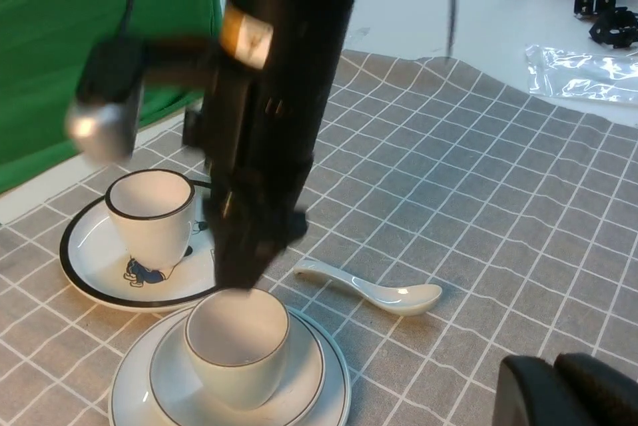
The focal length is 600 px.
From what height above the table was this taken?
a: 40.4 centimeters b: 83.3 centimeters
a
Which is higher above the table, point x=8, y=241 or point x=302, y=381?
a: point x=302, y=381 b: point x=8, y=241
a
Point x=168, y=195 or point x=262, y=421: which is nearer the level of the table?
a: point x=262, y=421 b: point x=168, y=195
a
